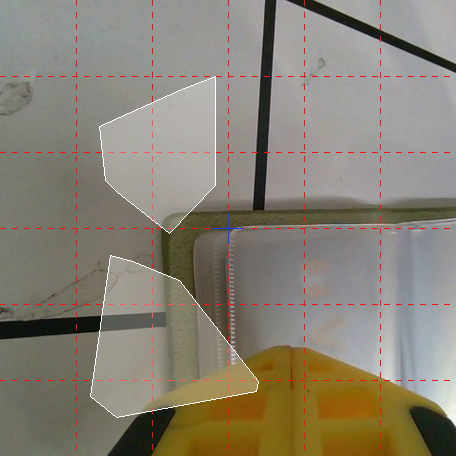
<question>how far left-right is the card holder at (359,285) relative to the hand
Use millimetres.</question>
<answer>23 right</answer>
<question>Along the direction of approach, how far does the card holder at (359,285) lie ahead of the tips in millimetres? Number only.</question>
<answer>31</answer>
